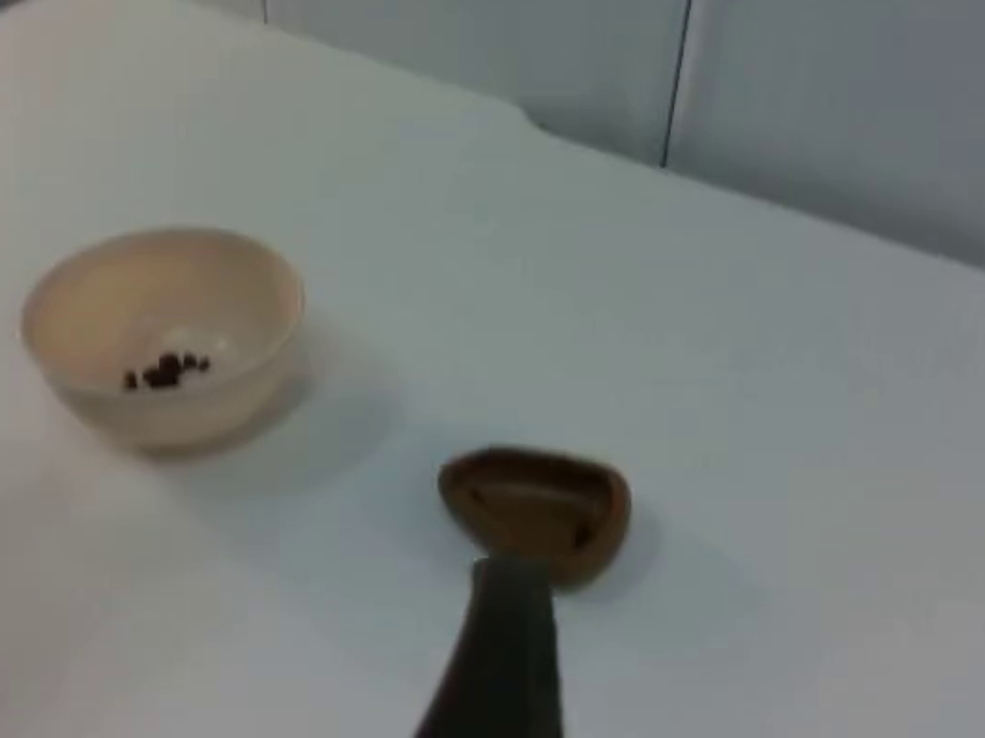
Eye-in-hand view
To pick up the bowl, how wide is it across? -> approx. 5.5 in
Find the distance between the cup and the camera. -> approx. 22.0 in
